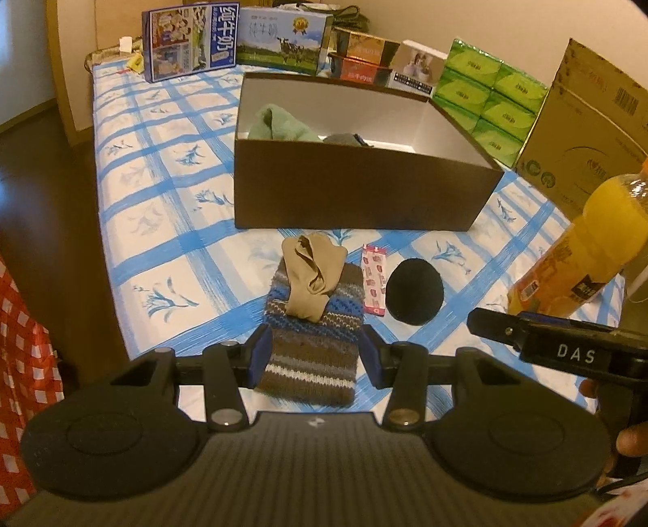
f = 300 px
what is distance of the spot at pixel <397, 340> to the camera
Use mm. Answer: 288 mm.
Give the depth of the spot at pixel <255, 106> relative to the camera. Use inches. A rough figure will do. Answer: 18 in.
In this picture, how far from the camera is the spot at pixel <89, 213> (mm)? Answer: 1001 mm.
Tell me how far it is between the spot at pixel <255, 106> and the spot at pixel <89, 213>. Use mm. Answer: 1015 mm.
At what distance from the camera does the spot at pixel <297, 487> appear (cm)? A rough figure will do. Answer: 4 cm.
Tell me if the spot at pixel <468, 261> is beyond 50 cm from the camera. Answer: No.
